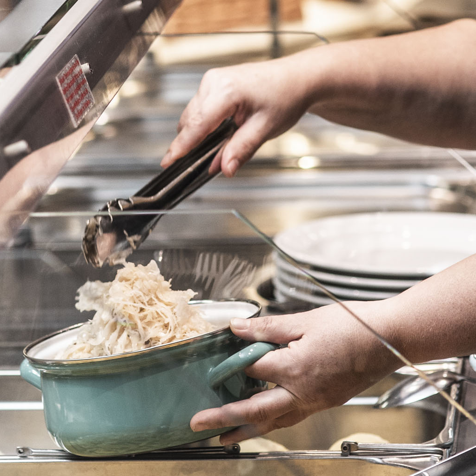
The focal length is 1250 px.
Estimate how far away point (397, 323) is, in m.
0.825
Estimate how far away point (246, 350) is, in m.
0.837
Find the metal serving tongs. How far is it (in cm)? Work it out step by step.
Pixel: (150, 198)
Endpoints: (85, 258), (235, 127)
Apparent span = √((235 − 85)² + (258 − 127)²) = 199 px
Real span ≈ 14.7 cm
Depth = focal length × real span ÷ apparent span = 1250 × 14.7 ÷ 199 = 92.3 cm
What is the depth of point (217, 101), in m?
1.090
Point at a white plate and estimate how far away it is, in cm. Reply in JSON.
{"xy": [395, 242], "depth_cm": 143.6}
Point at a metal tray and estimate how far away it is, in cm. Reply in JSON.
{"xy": [20, 421], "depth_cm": 92.1}
